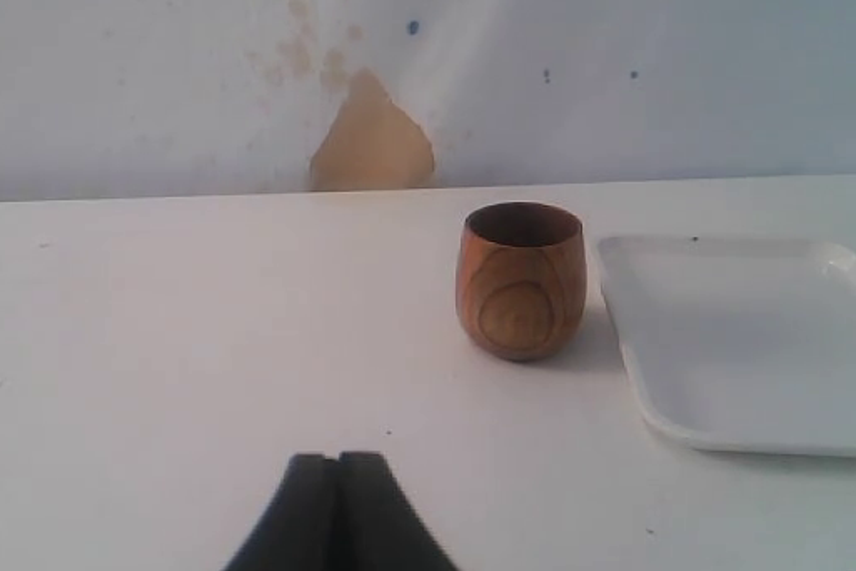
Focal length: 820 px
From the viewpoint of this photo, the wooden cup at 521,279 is 45.3cm away.
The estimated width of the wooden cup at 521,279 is 7.3cm.
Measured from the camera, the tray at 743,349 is 47.9cm away.
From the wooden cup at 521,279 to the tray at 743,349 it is 14.1cm.
